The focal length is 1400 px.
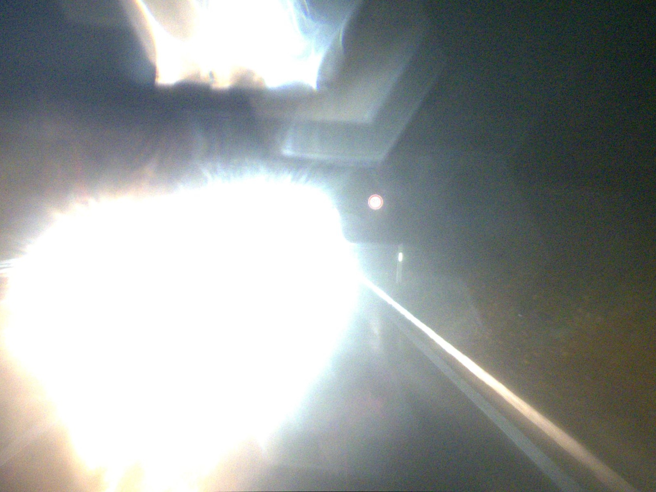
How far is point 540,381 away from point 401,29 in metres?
31.6

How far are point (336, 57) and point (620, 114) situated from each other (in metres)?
18.4

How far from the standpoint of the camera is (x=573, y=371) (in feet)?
45.6

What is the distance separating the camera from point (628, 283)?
49.2ft

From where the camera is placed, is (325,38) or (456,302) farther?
(325,38)

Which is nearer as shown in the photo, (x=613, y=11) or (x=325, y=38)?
(x=613, y=11)

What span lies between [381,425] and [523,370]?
43861 mm

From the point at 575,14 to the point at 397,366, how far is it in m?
32.4

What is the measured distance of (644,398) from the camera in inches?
460

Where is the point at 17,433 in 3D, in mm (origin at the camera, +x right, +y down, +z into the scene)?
(-2200, 1320, 9941)

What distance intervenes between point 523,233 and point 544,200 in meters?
0.99

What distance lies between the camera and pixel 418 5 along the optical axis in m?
43.0

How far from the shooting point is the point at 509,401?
12.2 m

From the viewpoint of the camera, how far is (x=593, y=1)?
99.6 feet

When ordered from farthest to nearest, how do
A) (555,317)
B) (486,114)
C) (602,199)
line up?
(486,114) → (602,199) → (555,317)

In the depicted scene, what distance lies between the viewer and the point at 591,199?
22.4 meters

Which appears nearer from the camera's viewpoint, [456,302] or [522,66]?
[456,302]

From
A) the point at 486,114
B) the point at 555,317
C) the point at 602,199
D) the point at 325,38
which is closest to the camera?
the point at 555,317

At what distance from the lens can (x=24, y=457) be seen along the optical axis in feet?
30.8

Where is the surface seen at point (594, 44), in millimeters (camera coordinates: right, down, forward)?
(5872, -4410, 30960)

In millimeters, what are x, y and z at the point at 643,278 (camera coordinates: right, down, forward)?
(3356, 341, 14920)

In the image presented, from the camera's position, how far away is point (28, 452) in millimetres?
9561

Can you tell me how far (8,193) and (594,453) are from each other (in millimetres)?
23805
